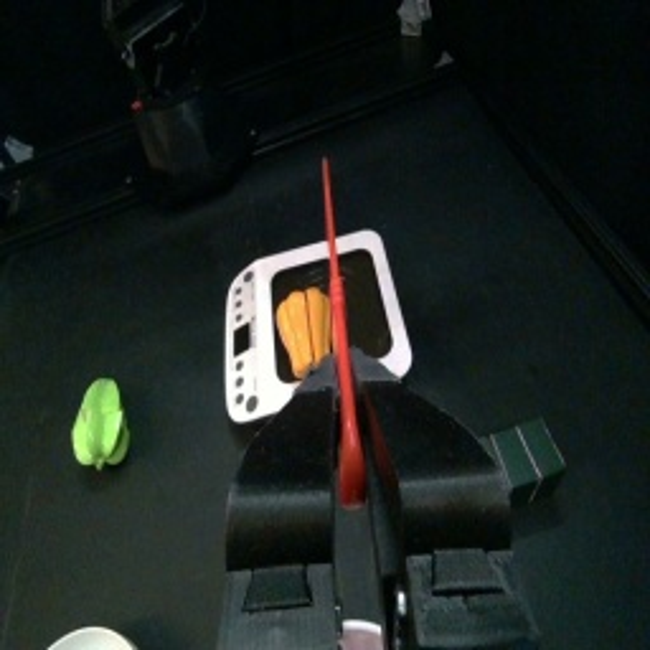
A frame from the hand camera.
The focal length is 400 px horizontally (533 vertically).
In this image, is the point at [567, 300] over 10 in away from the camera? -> yes
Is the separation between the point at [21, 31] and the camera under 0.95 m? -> yes
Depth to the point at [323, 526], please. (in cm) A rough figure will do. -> The camera is 7 cm from the point at [323, 526].
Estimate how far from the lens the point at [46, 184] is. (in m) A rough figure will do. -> About 0.67 m from the camera.
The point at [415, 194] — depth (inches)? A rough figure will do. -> The point at [415, 194] sits about 21 in away.
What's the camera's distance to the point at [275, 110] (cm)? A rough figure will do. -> 68 cm.
